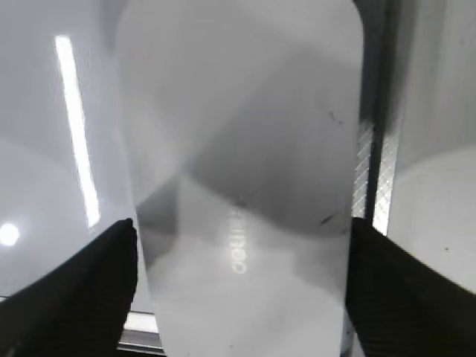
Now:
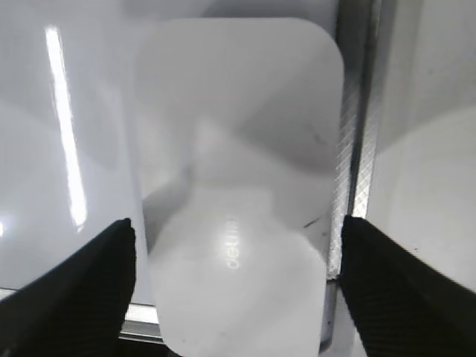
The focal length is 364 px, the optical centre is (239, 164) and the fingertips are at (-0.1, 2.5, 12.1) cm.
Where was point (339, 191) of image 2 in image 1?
[359, 183]
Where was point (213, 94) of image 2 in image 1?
[210, 74]
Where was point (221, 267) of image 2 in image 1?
[226, 271]
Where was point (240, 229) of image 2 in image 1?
[246, 227]
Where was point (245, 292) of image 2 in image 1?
[254, 299]
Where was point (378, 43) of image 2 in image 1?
[402, 8]
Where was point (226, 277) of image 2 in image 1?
[232, 282]
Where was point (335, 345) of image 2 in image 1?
[356, 356]
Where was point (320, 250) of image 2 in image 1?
[338, 250]
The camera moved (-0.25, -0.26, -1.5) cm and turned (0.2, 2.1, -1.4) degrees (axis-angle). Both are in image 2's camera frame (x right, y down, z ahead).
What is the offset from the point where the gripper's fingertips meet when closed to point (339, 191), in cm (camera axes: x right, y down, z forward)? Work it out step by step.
Match in image 1: (359, 183)
Lens distortion: small
Without the rotation = (359, 183) rotated by (-0.2, -2.1, 1.4) degrees = (344, 187)
Parallax in x = 344 - 339 = 5 px, too small to triangulate
Depth ~ 14.0 cm
Right of the camera = (x - centre x) * depth / focal length = (339 - 239) * 14.0 / 364 = 3.8 cm
Down from the camera = (y - centre y) * depth / focal length = (191 - 164) * 14.0 / 364 = 1.0 cm
Offset = (right, down, depth) - fingertips = (3.8, 1.0, 14.0) - (-0.1, 2.5, 12.1) = (3.9, -1.5, 1.9) cm
Is that point where the fingertips would close? no
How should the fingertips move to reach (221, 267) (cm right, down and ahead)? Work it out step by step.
Match in image 1: (226, 271)
Lens distortion: small
Without the rotation = (226, 271) rotated by (-0.2, -2.1, 1.4) degrees = (210, 272)
Parallax in x = 210 - 221 = -11 px
Pixels from centre = 210 - 239 = -29 px
Depth = (focal length * move right - pixels from centre * move ahead) / parallax = (364 * (-0.25) - (-29) * (-1.5)) / (-11) = (-91 - 43.5) / (-11) = -134.5 / (-11) = 12.2 cm
Right of the camera = (x - centre x) * depth / focal length = (221 - 239) * 12.2 / 364 = -0.6 cm
Down from the camera = (y - centre y) * depth / focal length = (267 - 164) * 12.2 / 364 = 3.5 cm
Offset = (right, down, depth) - fingertips = (-0.6, 3.5, 12.2) - (-0.1, 2.5, 12.1) = (-0.5, 1.0, 0.1) cm
Is that point where the fingertips would close? yes
